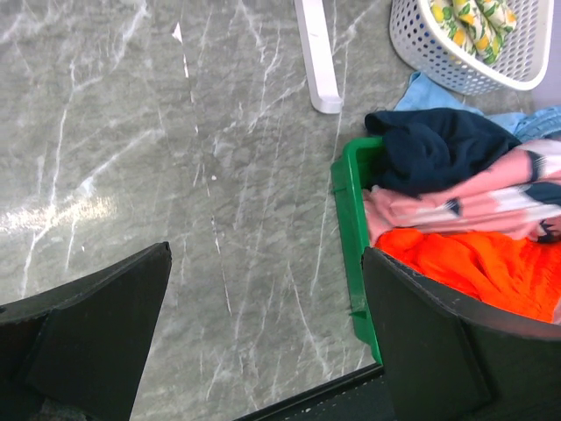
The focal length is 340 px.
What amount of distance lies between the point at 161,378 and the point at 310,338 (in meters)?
0.165

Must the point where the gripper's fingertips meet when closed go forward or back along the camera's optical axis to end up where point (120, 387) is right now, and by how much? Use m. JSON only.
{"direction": "back", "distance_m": 0.044}

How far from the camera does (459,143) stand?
38.5 centimetres

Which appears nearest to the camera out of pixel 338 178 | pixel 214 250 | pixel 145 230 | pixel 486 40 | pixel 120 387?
pixel 120 387

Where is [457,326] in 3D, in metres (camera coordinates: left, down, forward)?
(-0.037, 0.024, 0.070)

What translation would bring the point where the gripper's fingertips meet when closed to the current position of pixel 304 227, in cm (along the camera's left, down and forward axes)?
(-3.6, 0.0, 25.7)

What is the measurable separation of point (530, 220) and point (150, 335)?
383mm

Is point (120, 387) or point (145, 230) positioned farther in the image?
point (145, 230)

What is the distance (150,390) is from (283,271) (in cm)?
17.8

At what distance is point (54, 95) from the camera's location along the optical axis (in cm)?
32.0

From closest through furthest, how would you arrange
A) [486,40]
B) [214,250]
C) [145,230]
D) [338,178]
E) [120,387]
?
[120,387] → [145,230] → [214,250] → [338,178] → [486,40]

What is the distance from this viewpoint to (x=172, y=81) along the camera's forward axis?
1.191ft

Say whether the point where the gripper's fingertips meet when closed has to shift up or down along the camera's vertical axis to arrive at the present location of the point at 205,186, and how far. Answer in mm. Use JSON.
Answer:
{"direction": "up", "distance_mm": 46}

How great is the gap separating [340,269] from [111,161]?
28.0cm

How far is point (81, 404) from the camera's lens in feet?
0.278

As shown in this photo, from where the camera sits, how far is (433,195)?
0.347 meters

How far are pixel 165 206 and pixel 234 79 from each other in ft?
0.540

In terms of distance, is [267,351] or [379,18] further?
[379,18]

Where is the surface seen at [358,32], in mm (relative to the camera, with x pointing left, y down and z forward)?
(-107, -246, 464)

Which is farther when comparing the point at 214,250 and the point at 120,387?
the point at 214,250

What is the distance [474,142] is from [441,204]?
0.316 ft

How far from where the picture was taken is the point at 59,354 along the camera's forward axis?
0.248 feet

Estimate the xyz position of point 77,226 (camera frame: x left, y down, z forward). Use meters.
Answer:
(0.188, 0.013, 0.317)

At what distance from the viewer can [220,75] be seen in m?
0.384

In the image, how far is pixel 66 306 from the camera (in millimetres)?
80

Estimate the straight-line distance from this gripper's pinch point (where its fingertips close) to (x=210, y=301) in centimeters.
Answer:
23.0

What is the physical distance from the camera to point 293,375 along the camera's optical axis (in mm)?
384
